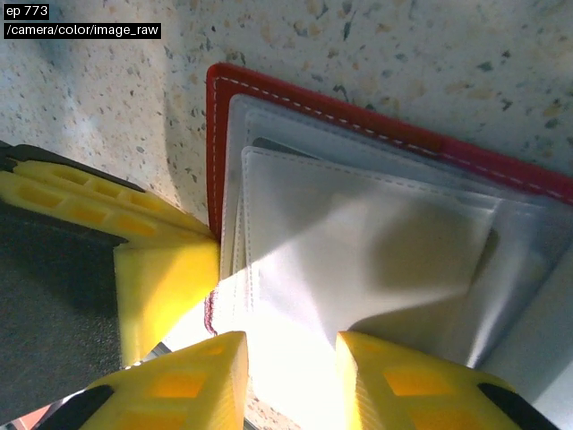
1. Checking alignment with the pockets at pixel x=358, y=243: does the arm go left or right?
Right.
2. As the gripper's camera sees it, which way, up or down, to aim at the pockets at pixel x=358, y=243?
Up.
